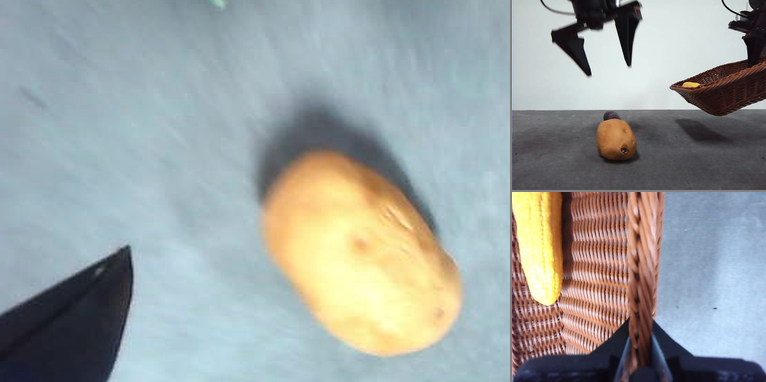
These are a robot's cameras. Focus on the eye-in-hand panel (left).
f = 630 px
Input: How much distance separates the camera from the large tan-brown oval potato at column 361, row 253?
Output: The depth is 234 mm.
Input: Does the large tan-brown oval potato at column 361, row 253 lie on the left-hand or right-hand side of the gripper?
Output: Confirmed: right.
